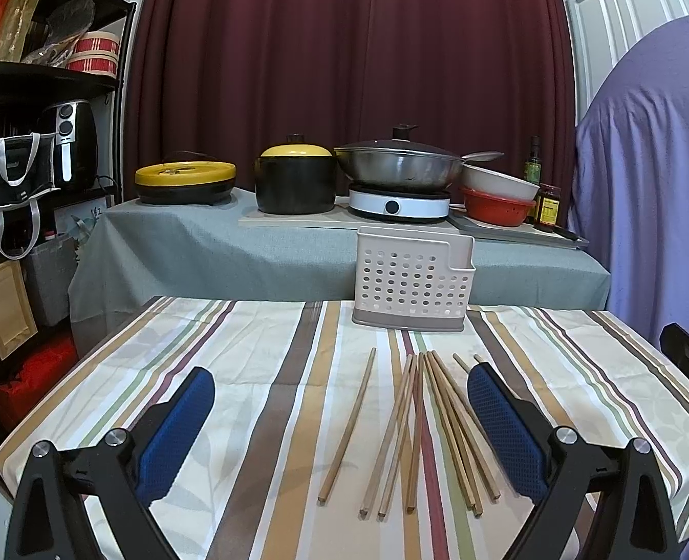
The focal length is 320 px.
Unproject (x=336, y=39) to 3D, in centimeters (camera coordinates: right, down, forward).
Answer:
(-2.6, -89.2, 91.2)

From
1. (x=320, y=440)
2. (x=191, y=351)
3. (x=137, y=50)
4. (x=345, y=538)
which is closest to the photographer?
(x=345, y=538)

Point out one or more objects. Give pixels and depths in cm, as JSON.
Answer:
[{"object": "striped tablecloth", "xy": [243, 346], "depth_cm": 42.3}, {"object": "perforated holder", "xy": [412, 275], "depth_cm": 46.5}]

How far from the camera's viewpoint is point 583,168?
2.647 feet

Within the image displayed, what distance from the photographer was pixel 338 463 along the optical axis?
0.818 ft

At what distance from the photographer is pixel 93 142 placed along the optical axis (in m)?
0.715

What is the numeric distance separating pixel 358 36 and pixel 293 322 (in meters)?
1.032

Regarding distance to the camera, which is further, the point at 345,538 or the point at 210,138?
the point at 210,138

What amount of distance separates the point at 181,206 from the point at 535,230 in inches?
36.35

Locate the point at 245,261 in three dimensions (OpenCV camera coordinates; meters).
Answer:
(-0.208, -0.038, 0.637)

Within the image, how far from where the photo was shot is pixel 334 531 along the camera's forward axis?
7.21 inches

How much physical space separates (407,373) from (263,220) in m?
0.500

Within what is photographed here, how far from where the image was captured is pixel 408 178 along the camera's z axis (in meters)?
0.645

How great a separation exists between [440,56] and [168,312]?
1.175 metres

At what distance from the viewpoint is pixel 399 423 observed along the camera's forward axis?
0.300 meters

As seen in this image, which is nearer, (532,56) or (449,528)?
(449,528)

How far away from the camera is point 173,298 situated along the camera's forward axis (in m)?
0.552

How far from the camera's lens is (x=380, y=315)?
497 millimetres
